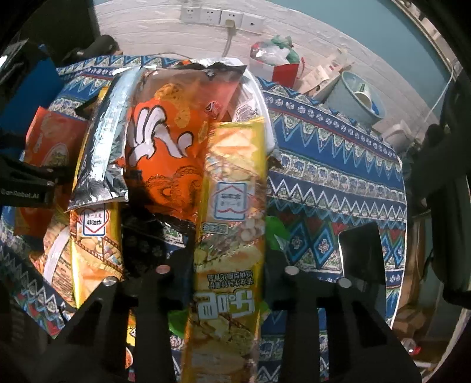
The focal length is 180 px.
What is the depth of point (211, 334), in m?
0.07
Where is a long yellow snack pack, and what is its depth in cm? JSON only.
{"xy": [223, 326], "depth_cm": 7.2}
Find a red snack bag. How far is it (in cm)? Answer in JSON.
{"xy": [177, 104], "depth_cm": 11.3}
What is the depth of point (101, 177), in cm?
8.5
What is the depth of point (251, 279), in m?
0.08
